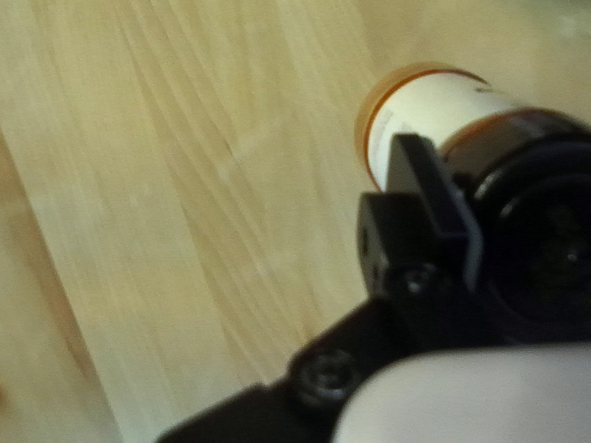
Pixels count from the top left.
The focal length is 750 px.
The distance between the camera and the black-capped spice jar seen at 579,230 comes out to 14 cm.
Along the camera's viewing axis, point 332,267 is 30 cm out.
The Euclidean distance from point 164,145 to the black-capped spice jar seen at 579,230 measures 18 cm.
